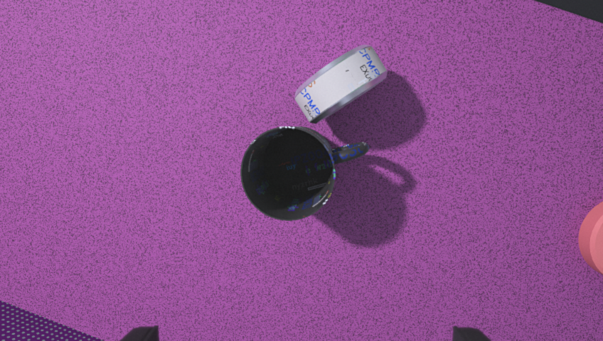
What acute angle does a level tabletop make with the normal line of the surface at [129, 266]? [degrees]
90
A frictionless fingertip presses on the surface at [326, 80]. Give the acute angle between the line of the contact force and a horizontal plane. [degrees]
76
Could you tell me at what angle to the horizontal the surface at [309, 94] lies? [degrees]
42
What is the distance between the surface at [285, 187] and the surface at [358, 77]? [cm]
14.8
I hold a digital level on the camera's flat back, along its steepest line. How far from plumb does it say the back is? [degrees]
81
